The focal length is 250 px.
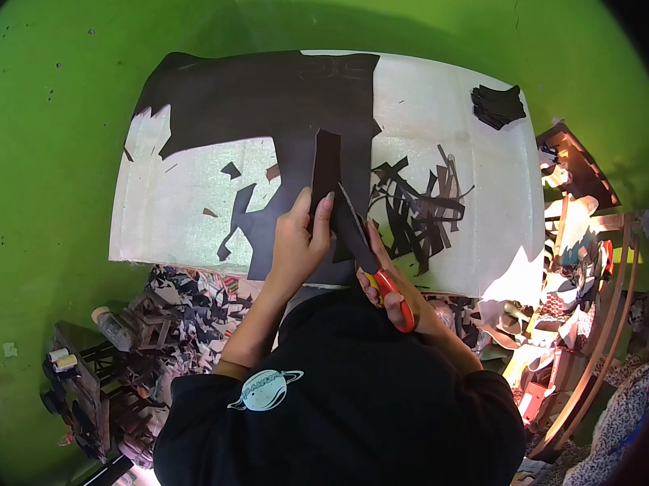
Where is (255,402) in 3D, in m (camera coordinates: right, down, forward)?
(-0.058, 0.143, 0.185)

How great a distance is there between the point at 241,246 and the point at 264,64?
480 millimetres

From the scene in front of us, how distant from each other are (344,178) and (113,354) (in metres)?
1.50

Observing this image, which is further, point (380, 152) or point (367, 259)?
point (380, 152)

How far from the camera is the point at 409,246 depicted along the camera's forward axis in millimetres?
496

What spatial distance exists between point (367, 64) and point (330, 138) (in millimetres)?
438

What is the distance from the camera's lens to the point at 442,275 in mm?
489

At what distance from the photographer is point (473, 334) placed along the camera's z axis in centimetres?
113.7

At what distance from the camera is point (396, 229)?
1.638 ft

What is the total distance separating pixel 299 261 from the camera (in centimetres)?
26.3

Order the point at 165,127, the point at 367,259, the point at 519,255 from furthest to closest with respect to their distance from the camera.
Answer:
the point at 165,127, the point at 519,255, the point at 367,259

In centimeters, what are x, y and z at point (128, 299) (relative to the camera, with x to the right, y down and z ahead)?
(-116.3, 34.4, 112.9)

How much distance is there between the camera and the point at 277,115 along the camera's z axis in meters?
0.51

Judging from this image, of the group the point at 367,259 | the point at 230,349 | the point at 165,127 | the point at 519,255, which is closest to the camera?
the point at 367,259

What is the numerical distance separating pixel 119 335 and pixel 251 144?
1007 mm

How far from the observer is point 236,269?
51.3cm

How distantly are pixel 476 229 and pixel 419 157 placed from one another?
205mm

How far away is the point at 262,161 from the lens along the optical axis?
514 millimetres

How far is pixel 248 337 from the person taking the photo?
11.90 inches

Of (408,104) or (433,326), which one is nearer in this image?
(433,326)

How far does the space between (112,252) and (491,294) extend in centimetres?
100.5

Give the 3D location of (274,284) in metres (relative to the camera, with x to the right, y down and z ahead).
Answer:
(-0.057, 0.048, 0.282)

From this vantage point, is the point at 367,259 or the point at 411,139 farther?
the point at 411,139
